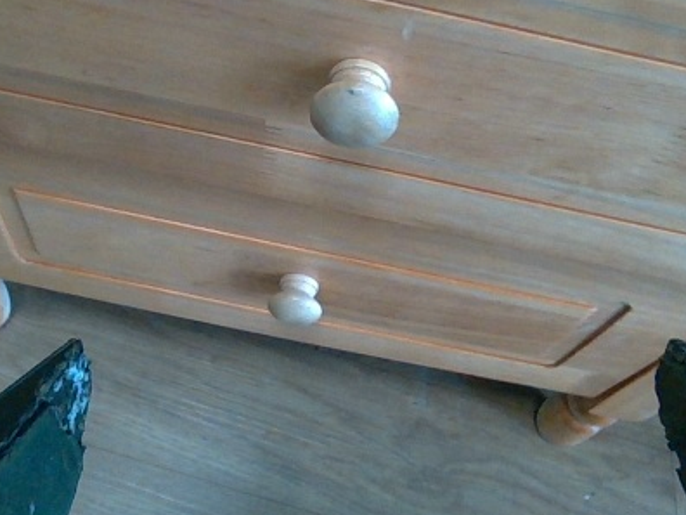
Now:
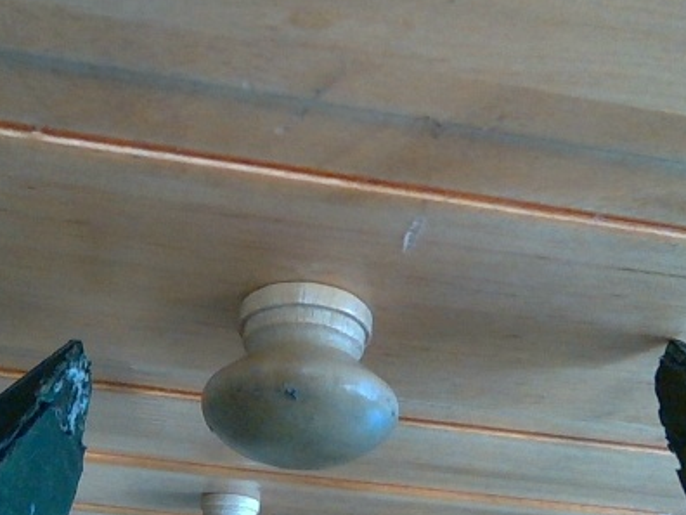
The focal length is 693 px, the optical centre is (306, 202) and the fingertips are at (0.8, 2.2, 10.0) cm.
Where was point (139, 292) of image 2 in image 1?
[280, 65]
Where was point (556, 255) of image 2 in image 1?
[470, 43]
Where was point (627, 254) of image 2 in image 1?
[501, 42]
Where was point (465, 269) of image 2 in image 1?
[430, 51]
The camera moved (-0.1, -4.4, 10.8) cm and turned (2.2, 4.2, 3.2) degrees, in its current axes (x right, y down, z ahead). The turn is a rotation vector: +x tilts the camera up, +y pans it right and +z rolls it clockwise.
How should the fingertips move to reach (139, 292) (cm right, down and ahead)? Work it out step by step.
Same point in image 1: (280, 65)
Lens distortion: small
Corrected for the turn = (280, 65) rotated by (-2.2, -4.2, -3.2) degrees = (222, 95)
Disparity in y = 95 - 292 = -197 px
Pixels from centre = 95 - 202 = -107 px
Depth = (focal length * move down - pixels from centre * move ahead) / disparity = (693 * (-4.4) - (-107) * 10.8) / (-197) = (-3049.2 - (-1155.6)) / (-197) = -1893.6 / (-197) = 9.6 cm
Right of the camera = (x - centre x) * depth / focal length = (139 - 306) * 9.6 / 693 = -2.3 cm
Down from the camera = (y - centre y) * depth / focal length = (292 - 202) * 9.6 / 693 = 1.2 cm
Offset = (right, down, depth) - fingertips = (-2.3, 1.2, 9.6) - (0.8, 2.2, 10.0) = (-3.1, -1.0, -0.4) cm
Between the fingers? maybe
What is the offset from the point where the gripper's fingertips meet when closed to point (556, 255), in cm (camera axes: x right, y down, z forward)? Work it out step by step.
Same point in image 1: (470, 43)
Lens distortion: small
Corrected for the turn = (470, 43) rotated by (-2.2, -4.2, -3.2) degrees = (408, 66)
Disparity in y = 66 - 255 = -189 px
Pixels from centre = 66 - 202 = -136 px
Depth = (focal length * move down - pixels from centre * move ahead) / disparity = (693 * (-4.4) - (-136) * 10.8) / (-189) = (-3049.2 - (-1468.8)) / (-189) = -1580.4 / (-189) = 8.4 cm
Right of the camera = (x - centre x) * depth / focal length = (556 - 306) * 8.4 / 693 = 3.0 cm
Down from the camera = (y - centre y) * depth / focal length = (255 - 202) * 8.4 / 693 = 0.6 cm
Offset = (right, down, depth) - fingertips = (3.0, 0.6, 8.4) - (0.8, 2.2, 10.0) = (2.2, -1.6, -1.6) cm
Between the fingers? no
